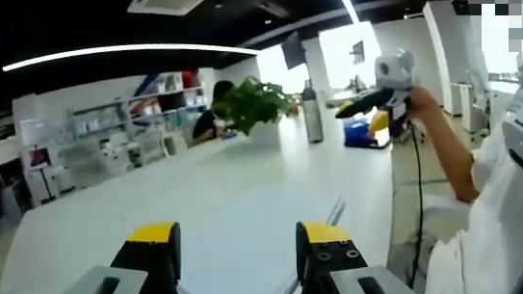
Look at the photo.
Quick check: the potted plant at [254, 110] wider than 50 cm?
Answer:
no
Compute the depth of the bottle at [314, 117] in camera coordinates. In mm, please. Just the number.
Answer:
811
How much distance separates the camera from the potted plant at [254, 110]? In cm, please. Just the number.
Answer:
87.4
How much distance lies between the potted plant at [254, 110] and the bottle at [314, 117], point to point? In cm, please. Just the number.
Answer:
25.9
